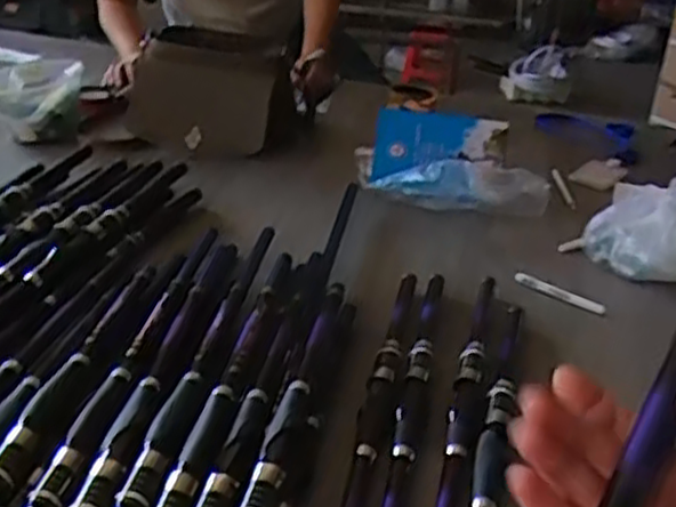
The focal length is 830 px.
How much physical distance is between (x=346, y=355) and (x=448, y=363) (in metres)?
0.112

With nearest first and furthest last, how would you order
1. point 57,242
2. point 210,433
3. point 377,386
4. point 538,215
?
1. point 210,433
2. point 377,386
3. point 57,242
4. point 538,215

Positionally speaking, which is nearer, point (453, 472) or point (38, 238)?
point (453, 472)

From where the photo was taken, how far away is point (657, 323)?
1.024 m

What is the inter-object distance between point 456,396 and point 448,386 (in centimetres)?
1.4

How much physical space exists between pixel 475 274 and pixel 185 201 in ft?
1.378

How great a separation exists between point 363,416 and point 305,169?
0.590 metres

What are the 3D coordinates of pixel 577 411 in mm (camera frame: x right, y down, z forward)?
(105, 69, 362)

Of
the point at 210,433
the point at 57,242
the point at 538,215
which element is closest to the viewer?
the point at 210,433

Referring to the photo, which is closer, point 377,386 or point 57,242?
point 377,386

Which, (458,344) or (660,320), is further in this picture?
(660,320)

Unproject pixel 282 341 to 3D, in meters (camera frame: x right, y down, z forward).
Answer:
(-0.058, 0.093, 0.878)

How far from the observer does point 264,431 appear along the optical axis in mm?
735

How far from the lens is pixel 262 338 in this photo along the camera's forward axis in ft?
2.792

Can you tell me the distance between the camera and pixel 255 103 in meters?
1.393

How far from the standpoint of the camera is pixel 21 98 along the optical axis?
4.516 ft

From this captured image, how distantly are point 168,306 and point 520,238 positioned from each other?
0.547 m

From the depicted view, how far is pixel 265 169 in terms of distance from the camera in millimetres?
1347

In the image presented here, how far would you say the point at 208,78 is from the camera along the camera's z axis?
140.1 cm

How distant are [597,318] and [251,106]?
0.669 m

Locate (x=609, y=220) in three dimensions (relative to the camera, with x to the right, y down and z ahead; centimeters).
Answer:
(38.2, -4.6, 116.8)

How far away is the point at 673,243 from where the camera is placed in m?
1.103

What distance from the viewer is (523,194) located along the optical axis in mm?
1286
